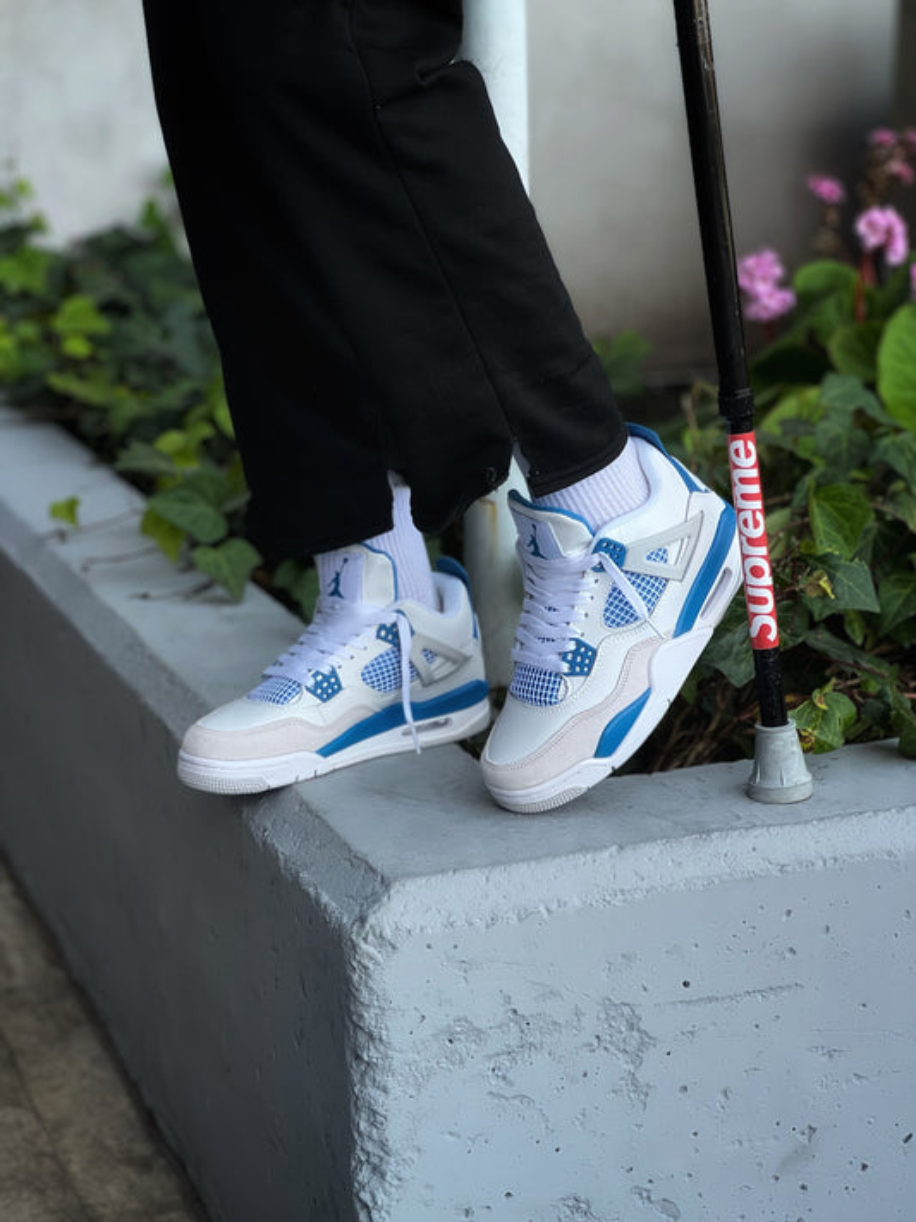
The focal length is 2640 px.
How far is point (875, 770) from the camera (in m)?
1.867
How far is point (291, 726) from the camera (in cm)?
190.3
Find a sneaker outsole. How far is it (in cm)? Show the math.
Position in the image: (322, 765)
Edges: (184, 782), (487, 720)
Apparent span = sqrt((487 - 184)^2 + (782 - 720)^2) = 309 px
Real span: about 22.1 cm
Distance from the camera = focal length * real span / apparent span = 2640 * 22.1 / 309 = 188.8 cm
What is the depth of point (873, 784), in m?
1.841
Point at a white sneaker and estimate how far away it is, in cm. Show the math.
Position in the image: (609, 631)
Edges: (516, 810), (688, 473)
Apparent span = sqrt((688 - 516)^2 + (810 - 473)^2) = 378 px
Real span: about 26.4 cm
Distance from the camera = focal length * real span / apparent span = 2640 * 26.4 / 378 = 184.4 cm
